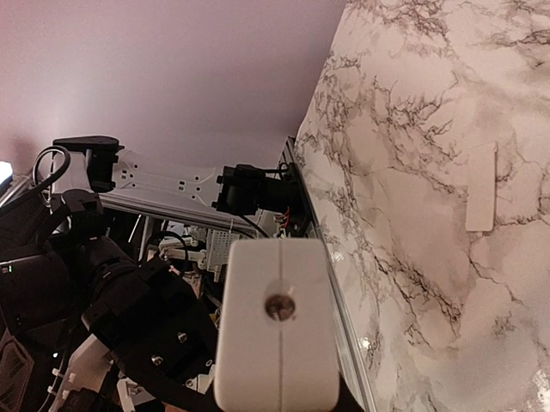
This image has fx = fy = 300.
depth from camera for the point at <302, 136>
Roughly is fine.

About 60 centimetres from the camera.

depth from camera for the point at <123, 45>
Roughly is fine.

About 54 centimetres from the camera.

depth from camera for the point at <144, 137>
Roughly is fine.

About 68 centimetres from the camera.

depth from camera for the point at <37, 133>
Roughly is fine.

About 64 centimetres from the camera.

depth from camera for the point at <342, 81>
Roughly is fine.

About 45 centimetres from the camera.

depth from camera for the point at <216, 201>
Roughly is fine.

About 51 centimetres from the camera.

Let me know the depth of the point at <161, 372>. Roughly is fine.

Approximately 14 centimetres.

